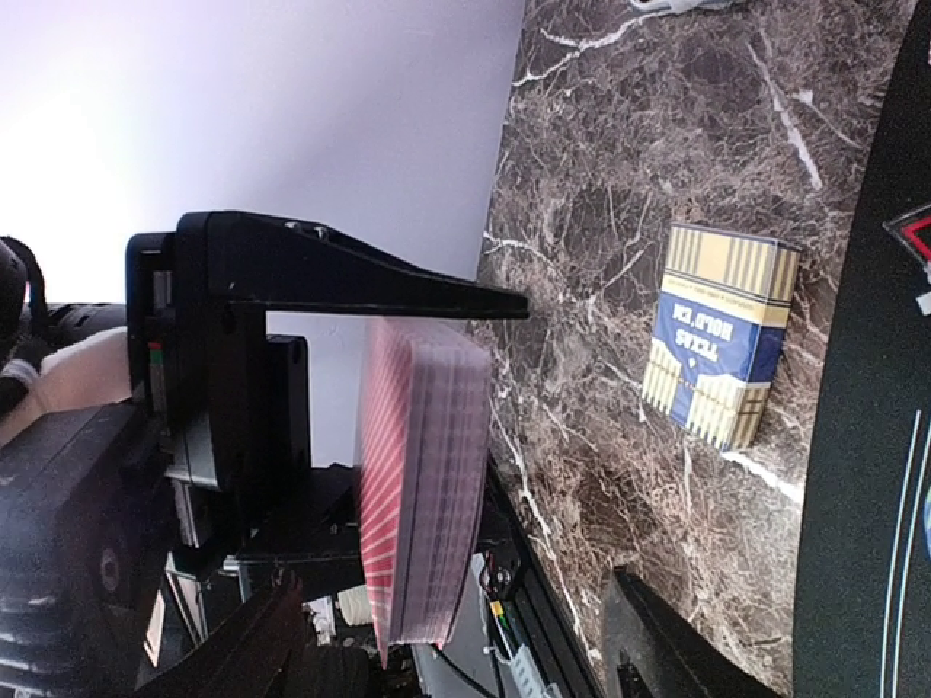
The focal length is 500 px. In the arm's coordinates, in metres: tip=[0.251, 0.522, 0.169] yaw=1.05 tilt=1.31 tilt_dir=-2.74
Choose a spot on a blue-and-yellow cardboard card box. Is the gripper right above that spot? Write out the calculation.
Blue-and-yellow cardboard card box: at (729, 282)
Spot straight below the gripper: (454, 602)
Gap right in the image ≈ -0.036 m, ignoring height (the point only appears right of the landing spot because of the viewpoint)
Gap up in the image ≈ 0.095 m
Image right, in the arm's axes = (cos(yaw), sin(yaw)) = (cos(1.05), sin(1.05)) = (0.498, 0.867)
Image up, in the arm's axes = (-sin(yaw), cos(yaw)) = (-0.867, 0.498)
Move = gap right * image right + gap up * image up = -0.036 * (0.498, 0.867) + 0.095 * (-0.867, 0.498) = (-0.100, 0.016) m
New position = tip + move = (0.251, 0.522) + (-0.100, 0.016) = (0.151, 0.538) m
Distance to move = sqrt((-0.100)^2 + 0.016^2) = 0.101 m
Lined up (within 0.02 m)? 0.101 >= 0.02, so no
